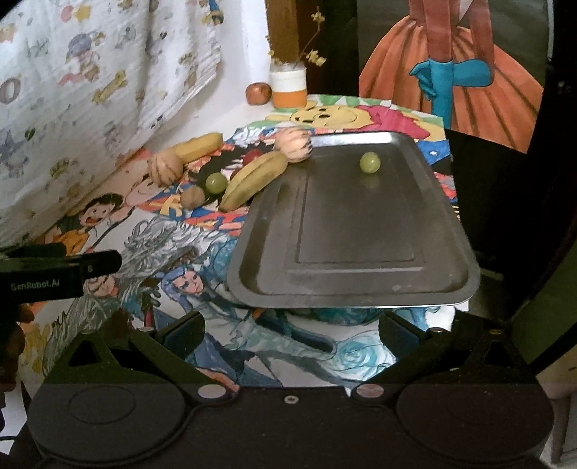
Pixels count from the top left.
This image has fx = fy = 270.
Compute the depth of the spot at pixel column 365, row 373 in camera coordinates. Around 6.1 inches.
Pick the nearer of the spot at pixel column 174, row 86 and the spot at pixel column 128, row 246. The spot at pixel column 128, row 246 is nearer the lens.
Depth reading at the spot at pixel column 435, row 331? That's 3.3 inches.
